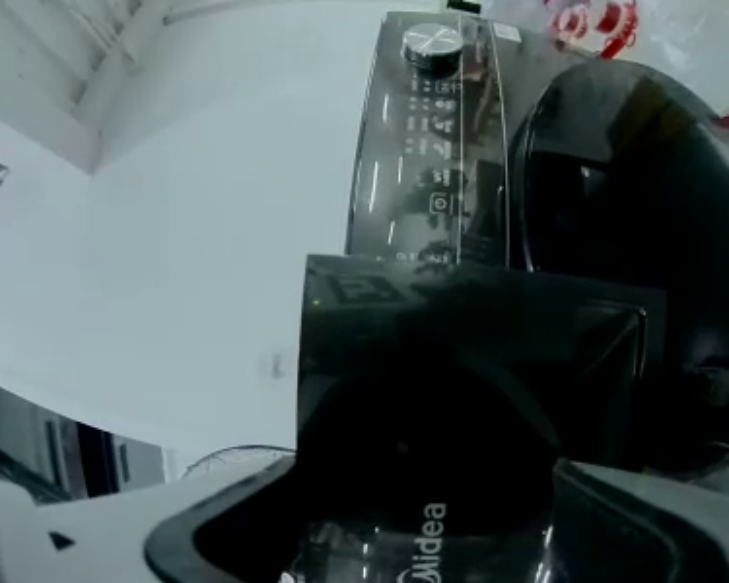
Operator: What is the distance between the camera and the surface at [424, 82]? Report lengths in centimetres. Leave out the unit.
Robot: 27.2
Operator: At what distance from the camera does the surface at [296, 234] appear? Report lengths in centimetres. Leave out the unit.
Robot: 110.7
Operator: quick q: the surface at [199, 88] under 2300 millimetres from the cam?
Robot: yes
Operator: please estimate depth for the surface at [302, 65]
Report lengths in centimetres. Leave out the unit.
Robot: 125.7
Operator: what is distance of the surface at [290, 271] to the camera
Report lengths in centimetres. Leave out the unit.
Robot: 108.7
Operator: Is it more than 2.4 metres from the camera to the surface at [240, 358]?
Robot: no
